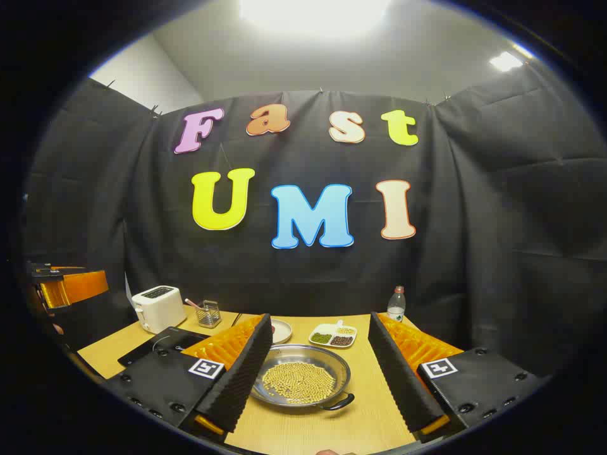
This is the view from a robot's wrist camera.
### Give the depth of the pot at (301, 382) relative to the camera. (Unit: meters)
0.385 meters.

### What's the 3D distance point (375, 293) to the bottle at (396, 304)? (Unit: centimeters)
26.4 centimeters.

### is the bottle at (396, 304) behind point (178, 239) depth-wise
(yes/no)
No.

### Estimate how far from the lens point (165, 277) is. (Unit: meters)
0.828 meters.

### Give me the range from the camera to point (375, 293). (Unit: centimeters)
84.7 centimeters.

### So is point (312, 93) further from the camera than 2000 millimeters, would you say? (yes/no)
No.

